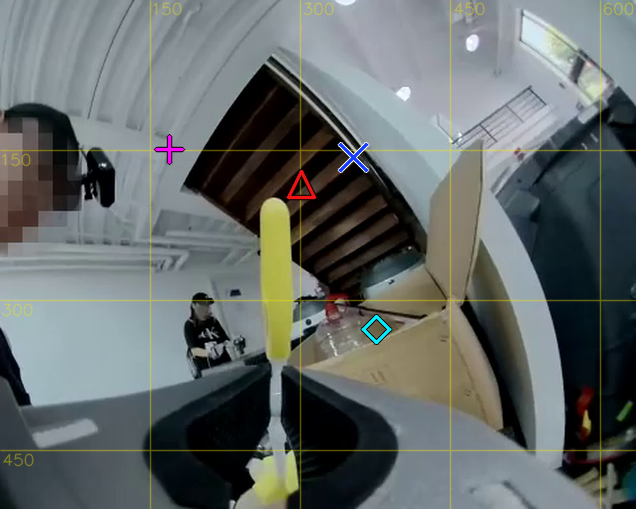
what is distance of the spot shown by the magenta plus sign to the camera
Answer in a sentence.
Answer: Seen from the camera, the spot shown by the magenta plus sign lies at a depth of 1.12 m.
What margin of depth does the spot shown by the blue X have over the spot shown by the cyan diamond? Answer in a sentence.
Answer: The range offset of the spot shown by the blue X beyond the spot shown by the cyan diamond is 0.87 m.
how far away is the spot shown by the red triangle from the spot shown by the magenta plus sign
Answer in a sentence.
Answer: The estimated distance from the spot shown by the red triangle to the spot shown by the magenta plus sign is 1.16 m.
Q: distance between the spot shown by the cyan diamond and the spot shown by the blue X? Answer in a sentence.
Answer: The distance from the spot shown by the cyan diamond to the spot shown by the blue X is 1.40 m.
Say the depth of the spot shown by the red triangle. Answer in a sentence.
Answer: The image puts the spot shown by the red triangle at a depth of 1.83 m.
